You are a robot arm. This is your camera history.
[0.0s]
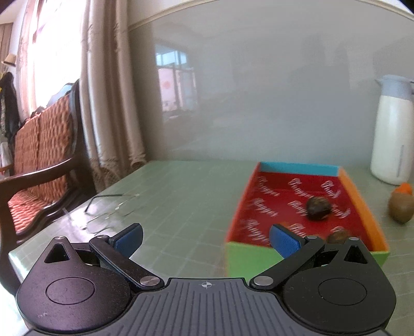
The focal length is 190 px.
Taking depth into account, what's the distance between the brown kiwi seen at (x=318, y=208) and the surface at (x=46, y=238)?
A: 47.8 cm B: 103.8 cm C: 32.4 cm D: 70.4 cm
A
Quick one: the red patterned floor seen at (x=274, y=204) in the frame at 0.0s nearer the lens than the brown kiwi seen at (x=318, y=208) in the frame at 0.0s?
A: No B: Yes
A
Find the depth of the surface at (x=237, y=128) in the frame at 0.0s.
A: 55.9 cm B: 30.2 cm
A
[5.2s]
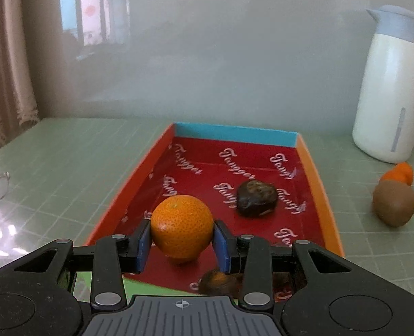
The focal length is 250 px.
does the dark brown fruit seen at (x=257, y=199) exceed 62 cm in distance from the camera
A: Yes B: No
B
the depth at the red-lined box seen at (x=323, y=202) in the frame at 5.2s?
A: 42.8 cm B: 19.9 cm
B
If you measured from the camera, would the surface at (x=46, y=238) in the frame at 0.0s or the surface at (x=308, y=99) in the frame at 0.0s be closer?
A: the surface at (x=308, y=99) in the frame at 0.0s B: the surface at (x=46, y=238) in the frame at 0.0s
B
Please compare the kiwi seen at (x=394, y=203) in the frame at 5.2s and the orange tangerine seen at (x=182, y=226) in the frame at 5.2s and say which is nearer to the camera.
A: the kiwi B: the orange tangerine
B
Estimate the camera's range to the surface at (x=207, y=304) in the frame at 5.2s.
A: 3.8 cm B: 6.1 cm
B
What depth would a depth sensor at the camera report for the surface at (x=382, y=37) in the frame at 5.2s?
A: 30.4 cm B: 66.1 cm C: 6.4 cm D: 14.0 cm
A
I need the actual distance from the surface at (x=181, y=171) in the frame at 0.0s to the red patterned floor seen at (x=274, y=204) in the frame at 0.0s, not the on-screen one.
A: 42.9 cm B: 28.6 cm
B
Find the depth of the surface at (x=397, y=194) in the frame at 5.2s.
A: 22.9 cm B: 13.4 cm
A
